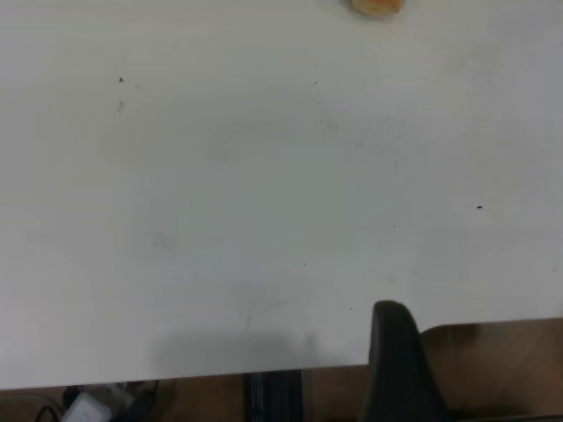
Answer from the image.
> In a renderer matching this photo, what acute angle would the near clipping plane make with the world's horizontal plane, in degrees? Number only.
13
